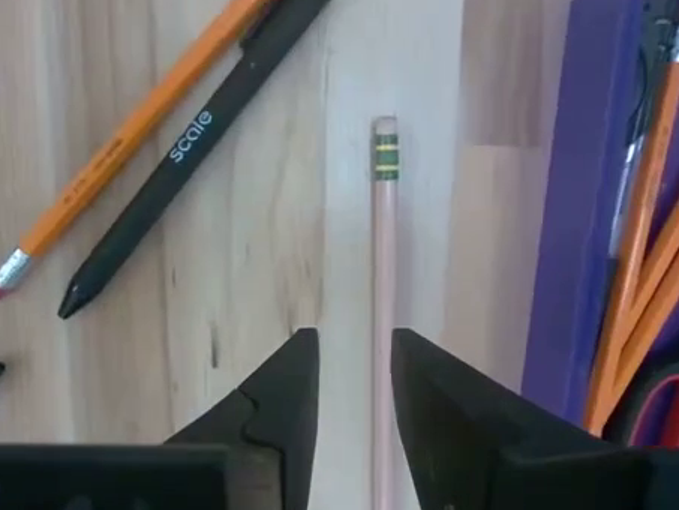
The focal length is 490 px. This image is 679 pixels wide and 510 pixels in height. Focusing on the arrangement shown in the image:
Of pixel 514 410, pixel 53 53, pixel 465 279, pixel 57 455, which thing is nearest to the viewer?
pixel 57 455

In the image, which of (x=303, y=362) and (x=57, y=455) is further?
(x=303, y=362)

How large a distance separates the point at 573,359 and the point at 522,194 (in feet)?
0.19

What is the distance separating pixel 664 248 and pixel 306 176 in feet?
0.41

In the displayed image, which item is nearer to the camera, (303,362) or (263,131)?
(303,362)

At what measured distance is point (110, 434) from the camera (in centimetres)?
16.5

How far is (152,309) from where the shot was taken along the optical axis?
160 mm

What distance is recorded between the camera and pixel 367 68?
0.16 metres

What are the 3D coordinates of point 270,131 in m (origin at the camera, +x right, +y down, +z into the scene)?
(-0.023, -0.040, 0.157)

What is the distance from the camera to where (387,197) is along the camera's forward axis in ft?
0.55

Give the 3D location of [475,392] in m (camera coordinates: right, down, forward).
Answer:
(0.021, 0.021, 0.075)

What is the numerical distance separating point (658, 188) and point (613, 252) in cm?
3.0

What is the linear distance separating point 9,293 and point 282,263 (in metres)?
0.09

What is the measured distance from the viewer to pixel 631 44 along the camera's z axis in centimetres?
13.8

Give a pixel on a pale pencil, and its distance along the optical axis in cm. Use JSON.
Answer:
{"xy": [382, 275], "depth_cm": 17.0}

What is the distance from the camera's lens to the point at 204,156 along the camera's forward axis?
15.1cm

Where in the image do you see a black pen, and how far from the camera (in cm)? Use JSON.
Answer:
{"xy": [188, 147], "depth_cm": 14.7}

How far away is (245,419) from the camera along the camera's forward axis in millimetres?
64

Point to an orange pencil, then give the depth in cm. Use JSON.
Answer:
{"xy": [120, 147], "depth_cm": 14.7}

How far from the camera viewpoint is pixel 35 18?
0.14 metres
